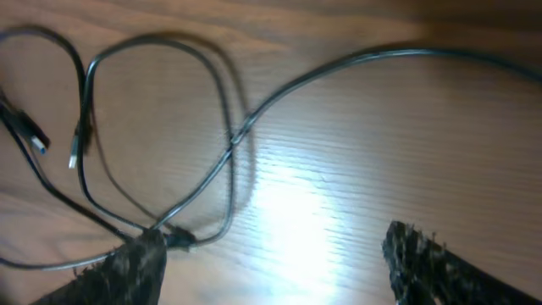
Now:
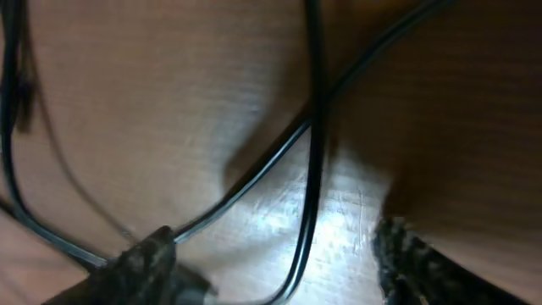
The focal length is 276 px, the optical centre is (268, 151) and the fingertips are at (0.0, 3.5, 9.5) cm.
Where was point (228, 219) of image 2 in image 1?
[203, 197]
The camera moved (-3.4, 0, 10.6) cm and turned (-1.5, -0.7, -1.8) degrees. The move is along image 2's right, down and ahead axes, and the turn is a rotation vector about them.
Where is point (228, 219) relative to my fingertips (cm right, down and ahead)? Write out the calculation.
Same point in image 1: (203, 197)
Lens distortion: small
Without the rotation = (203, 197) rotated by (1.5, 0.7, 1.8) degrees = (206, 187)
Shift in y = 187 - 219 = -32 px
Pixels from centre = 187 - 151 = 36 px
Depth = (focal length × move down - pixels from centre × move ahead) / shift = (276 × 0 - 36 × 10.6) / (-32) = (0 - 381.6) / (-32) = -381.6 / (-32) = 11.9 cm
Right of the camera = (x - centre x) × depth / focal length = (228 - 268) × 11.9 / 276 = -1.7 cm
Down from the camera = (y - centre y) × depth / focal length = (219 - 151) × 11.9 / 276 = 2.9 cm
Offset = (right, down, depth) - fingertips = (-1.7, 2.9, 11.9) - (0.0, 3.5, 9.5) = (-1.7, -0.6, 2.4) cm
Between the fingers? no
